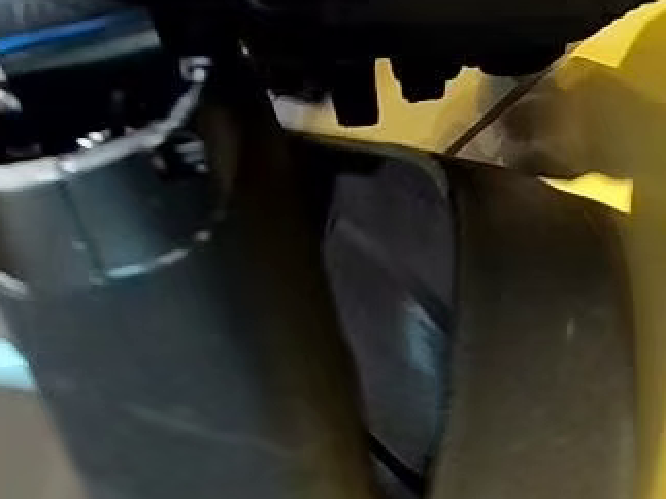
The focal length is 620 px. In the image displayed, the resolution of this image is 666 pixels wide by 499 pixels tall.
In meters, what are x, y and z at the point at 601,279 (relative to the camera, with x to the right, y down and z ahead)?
(0.056, 0.006, 0.126)

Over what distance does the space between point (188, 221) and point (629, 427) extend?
10.9 cm

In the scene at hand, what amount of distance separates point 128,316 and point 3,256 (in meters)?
0.015

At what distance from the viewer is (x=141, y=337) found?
0.218 feet

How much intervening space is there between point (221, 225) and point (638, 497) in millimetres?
117

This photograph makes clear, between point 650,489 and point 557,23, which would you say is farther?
point 650,489

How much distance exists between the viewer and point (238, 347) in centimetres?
6.6

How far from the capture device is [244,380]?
6.8cm

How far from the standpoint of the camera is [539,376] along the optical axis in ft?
0.377

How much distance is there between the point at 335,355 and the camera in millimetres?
77

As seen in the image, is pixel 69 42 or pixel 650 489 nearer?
pixel 69 42

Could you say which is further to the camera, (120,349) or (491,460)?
(491,460)

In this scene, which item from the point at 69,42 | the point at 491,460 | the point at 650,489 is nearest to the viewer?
the point at 69,42

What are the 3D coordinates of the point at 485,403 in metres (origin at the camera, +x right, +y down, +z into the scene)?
(0.027, 0.028, 0.111)

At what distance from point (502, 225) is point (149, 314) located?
7.7cm

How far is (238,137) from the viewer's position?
0.207 ft

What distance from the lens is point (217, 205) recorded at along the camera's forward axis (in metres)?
0.062

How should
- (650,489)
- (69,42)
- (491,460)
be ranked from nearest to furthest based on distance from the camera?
(69,42) < (491,460) < (650,489)

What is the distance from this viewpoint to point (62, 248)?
2.53 inches

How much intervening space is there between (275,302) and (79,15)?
0.034m

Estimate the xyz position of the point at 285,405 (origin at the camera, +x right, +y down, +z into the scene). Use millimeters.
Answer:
(-5, 18, 72)

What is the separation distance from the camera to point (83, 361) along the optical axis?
7.0 centimetres
